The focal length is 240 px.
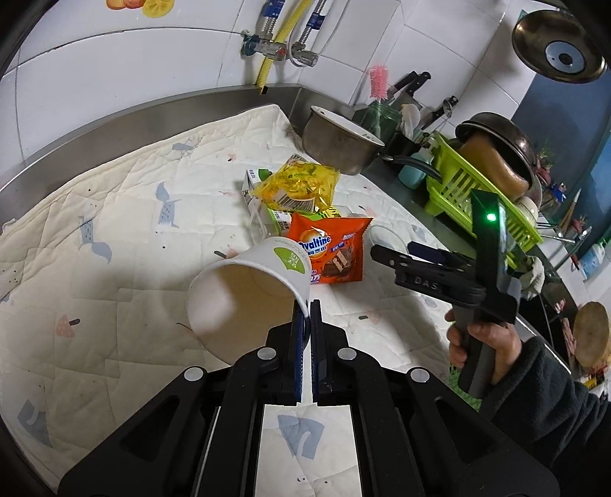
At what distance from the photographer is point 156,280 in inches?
7.83

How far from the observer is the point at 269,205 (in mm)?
255

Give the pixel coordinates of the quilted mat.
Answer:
(96, 214)

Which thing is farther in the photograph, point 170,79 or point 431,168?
point 431,168

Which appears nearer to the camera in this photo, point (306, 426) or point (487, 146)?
point (306, 426)

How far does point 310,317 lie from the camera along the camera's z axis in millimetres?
112

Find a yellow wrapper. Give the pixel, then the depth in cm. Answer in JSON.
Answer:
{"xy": [298, 187], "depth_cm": 23.8}

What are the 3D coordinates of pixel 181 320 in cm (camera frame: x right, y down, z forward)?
(-11.6, 6.7, 18.6)

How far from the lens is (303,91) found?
1.784 ft

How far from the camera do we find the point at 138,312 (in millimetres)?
171

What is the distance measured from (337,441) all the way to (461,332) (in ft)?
0.537

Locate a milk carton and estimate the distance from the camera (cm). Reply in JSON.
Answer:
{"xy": [250, 187], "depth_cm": 29.5}

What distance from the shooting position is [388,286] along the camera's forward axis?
1.017 ft

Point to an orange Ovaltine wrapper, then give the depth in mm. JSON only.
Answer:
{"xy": [330, 250], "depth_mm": 244}

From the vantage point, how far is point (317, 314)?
11.0 centimetres

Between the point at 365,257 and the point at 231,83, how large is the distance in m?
0.388

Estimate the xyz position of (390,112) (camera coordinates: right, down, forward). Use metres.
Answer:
(0.230, -0.373, 0.550)

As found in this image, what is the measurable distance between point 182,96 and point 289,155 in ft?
0.827

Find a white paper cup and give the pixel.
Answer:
(248, 294)

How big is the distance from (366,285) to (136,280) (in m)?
0.270

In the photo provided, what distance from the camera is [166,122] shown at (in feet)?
0.815
